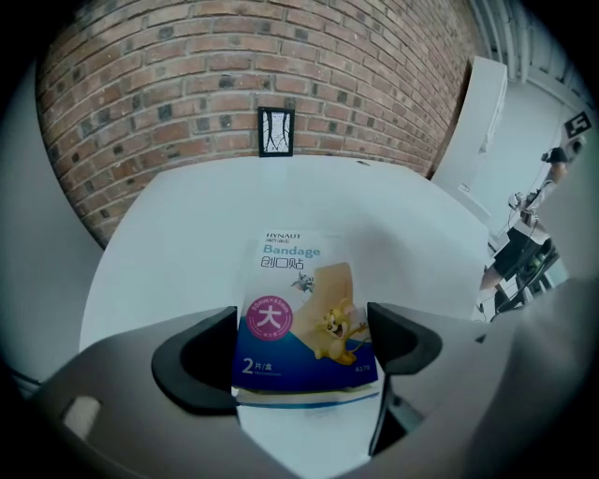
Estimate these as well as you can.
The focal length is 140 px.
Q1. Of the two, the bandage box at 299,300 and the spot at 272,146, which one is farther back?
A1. the spot at 272,146

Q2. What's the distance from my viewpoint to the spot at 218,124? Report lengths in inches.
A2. approximately 12.0 inches

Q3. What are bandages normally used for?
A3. Covering small wounds.

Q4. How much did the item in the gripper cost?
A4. Can't tell from the photo.

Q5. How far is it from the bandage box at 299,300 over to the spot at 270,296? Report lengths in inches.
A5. approximately 0.8 inches

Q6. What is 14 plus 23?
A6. It's 37.

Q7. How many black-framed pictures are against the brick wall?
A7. There is one black-framed picture.

